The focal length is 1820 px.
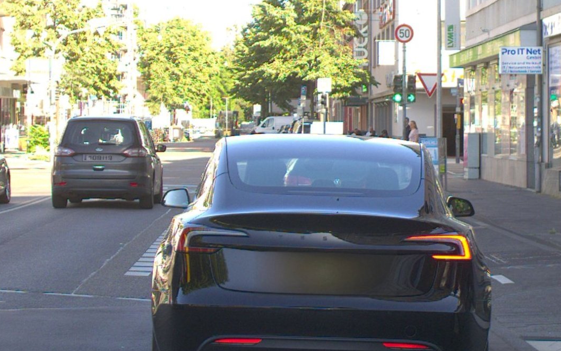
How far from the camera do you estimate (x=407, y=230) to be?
29.6 ft

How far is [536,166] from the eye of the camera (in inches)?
1754

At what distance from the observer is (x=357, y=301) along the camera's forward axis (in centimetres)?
893

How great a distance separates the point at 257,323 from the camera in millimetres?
8940

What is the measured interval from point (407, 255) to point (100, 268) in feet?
36.7

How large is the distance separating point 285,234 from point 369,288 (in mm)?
497

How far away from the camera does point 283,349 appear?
354 inches

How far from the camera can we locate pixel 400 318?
8.92 metres

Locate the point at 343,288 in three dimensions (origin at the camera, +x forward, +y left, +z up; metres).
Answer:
(8.93, -0.31, -0.55)

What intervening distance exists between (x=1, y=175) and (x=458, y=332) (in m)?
26.7

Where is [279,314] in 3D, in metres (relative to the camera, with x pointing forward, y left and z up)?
(8.89, 0.00, -0.67)

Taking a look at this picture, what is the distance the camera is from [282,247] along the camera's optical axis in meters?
8.92

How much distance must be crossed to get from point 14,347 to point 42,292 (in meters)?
4.46

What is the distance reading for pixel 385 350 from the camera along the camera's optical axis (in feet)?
29.1

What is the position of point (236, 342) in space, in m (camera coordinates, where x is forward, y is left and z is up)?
(9.12, 0.22, -0.83)

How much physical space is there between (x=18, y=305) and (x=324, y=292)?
6.96 metres

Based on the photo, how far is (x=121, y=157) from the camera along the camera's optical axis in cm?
3250
